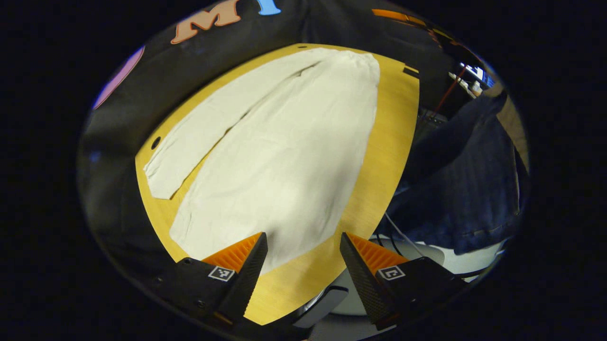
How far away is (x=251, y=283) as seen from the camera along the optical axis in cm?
7.4

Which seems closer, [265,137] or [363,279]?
[363,279]

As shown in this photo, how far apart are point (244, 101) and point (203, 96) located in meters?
0.219

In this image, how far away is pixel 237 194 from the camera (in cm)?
17.9

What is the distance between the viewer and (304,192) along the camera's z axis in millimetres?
169

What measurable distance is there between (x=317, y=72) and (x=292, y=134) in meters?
0.237

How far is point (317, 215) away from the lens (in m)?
0.157

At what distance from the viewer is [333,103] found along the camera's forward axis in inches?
8.74

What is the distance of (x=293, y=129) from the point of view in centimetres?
20.9

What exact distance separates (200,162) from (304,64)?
397mm

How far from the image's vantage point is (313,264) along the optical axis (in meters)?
0.137

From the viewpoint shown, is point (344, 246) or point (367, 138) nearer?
point (344, 246)

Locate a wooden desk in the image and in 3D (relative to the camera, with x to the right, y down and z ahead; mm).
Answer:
(379, 156), at (96, -24, 172)

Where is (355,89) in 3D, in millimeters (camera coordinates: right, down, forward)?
(101, -183, 236)

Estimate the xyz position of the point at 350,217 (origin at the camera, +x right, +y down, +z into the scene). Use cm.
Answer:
(5.1, 5.3, 15.1)

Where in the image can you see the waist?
(355, 61)

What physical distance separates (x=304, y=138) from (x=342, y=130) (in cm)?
5.4

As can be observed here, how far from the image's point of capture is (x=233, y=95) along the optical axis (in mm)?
286

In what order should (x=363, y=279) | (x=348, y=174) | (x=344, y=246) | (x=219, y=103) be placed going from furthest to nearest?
(x=219, y=103), (x=348, y=174), (x=344, y=246), (x=363, y=279)
